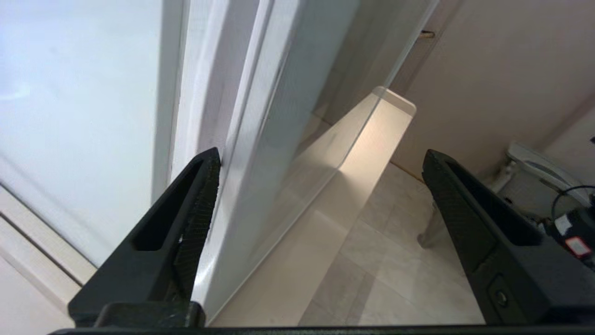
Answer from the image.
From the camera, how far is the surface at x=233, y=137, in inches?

4.8 inches

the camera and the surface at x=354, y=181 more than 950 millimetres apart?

No

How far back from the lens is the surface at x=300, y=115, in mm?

156 millimetres

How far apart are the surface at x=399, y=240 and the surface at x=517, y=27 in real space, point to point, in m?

1.244 metres

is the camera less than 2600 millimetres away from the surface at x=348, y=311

Yes

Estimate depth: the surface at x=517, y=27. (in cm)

148.9 centimetres

